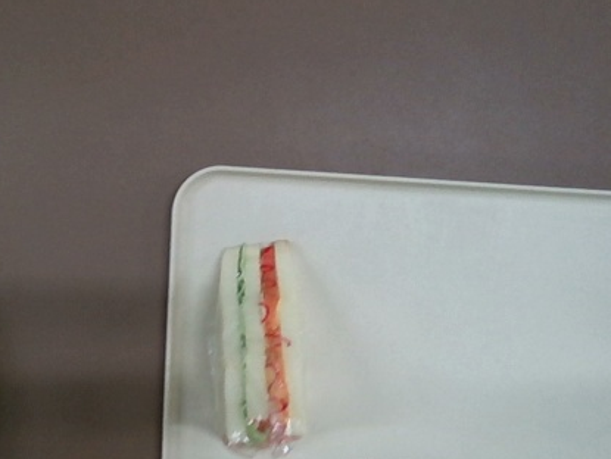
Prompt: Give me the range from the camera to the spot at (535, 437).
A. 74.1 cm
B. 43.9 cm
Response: B

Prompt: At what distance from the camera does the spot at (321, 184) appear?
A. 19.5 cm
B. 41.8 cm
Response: B

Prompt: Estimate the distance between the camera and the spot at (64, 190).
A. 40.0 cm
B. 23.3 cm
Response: A

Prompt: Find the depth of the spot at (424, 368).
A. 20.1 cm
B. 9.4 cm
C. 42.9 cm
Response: C

